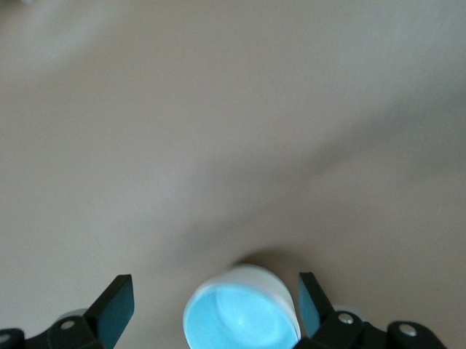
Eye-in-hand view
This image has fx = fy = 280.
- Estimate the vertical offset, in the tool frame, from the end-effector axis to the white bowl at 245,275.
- down 6.1 centimeters
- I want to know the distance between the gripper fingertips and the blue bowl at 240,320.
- roughly 16.7 centimeters
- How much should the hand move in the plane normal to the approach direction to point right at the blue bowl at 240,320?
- right 1.8 centimeters, then down 11.0 centimeters
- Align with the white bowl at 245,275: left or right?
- right
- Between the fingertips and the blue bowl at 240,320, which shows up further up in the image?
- the fingertips
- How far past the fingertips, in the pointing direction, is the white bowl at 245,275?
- roughly 12.9 centimeters
